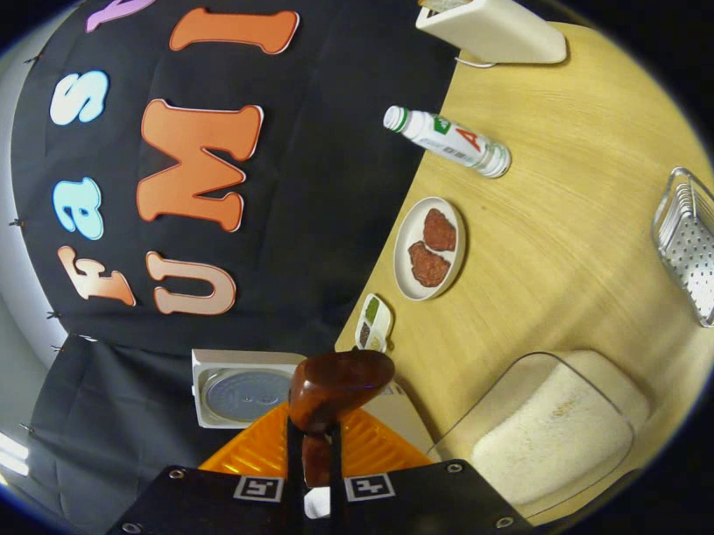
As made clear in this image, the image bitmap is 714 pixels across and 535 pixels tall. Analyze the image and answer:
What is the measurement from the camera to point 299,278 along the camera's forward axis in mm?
855

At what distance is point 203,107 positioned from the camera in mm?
469

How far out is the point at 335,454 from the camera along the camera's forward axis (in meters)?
0.083

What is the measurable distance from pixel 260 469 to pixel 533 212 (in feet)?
1.286

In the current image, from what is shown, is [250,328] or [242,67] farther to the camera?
[250,328]

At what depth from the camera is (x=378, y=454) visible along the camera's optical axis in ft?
0.280

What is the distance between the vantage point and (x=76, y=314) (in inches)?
26.93

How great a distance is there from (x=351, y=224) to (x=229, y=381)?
1.779 ft

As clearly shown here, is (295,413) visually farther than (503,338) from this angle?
No

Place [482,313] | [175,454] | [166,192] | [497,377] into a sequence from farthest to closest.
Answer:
[175,454]
[166,192]
[482,313]
[497,377]

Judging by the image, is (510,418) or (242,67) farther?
(242,67)

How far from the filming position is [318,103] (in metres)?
0.536

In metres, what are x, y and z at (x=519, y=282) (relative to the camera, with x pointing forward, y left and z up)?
(0.323, -0.213, -0.020)

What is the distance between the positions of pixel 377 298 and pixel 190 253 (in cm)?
54.3

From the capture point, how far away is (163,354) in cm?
94.8

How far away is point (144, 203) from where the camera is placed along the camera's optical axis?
561 millimetres

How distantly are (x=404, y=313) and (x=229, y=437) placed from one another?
93.5 centimetres

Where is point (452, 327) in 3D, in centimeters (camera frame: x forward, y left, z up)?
(43.5, -16.0, -10.8)

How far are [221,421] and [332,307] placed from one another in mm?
605

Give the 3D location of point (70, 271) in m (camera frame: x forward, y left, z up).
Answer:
(0.588, 0.977, -0.003)

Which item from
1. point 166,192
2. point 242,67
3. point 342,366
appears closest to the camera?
point 342,366

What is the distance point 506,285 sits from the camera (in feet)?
1.128

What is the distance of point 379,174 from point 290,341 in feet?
2.516
